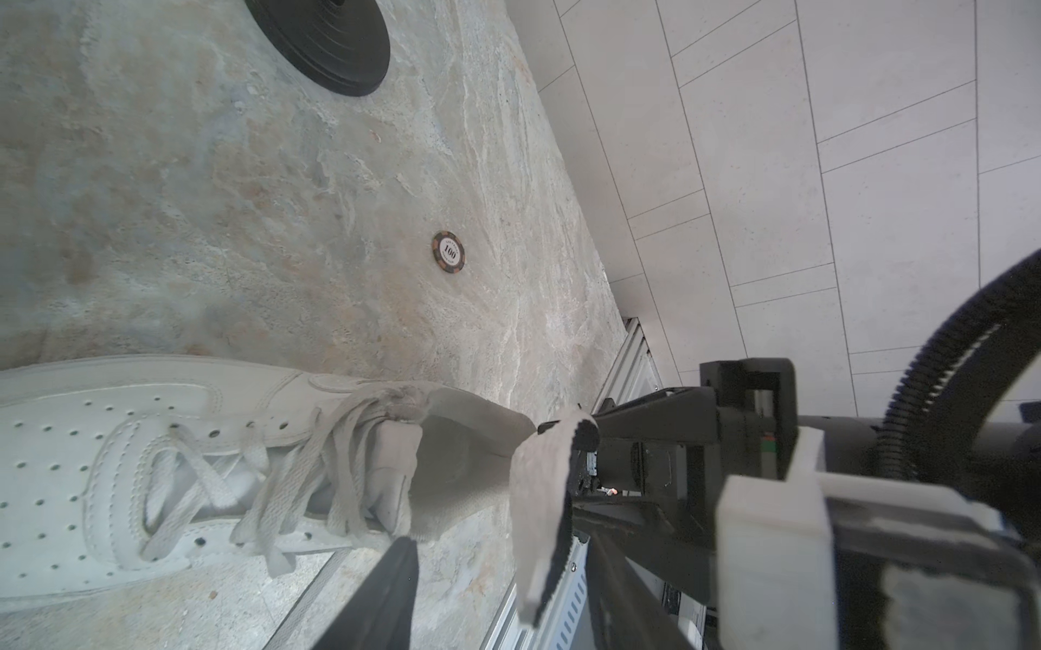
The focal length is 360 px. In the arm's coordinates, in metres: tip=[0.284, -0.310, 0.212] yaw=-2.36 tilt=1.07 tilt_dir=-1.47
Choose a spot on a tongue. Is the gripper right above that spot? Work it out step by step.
Tongue: at (394, 467)
Spot straight below the gripper: (362, 517)
Error right in the picture: about 0.008 m
Error up in the picture: about 0.017 m
Picture right, in the arm's axes = (cos(yaw), sin(yaw)) = (cos(-2.36), sin(-2.36)) = (-0.710, -0.704)
Picture up, in the arm's axes = (-sin(yaw), cos(yaw)) = (0.704, -0.710)
Move = error right * picture right + error up * picture up = 0.008 * (-0.710, -0.704) + 0.017 * (0.704, -0.710) = (0.006, -0.018) m
Target = tip + move = (0.284, -0.310) + (0.006, -0.018) = (0.290, -0.328) m
Distance to move = sqrt(0.006^2 + (-0.018)^2) = 0.019 m
Lined up (within 0.02 m)? 0.019 < 0.02, so yes
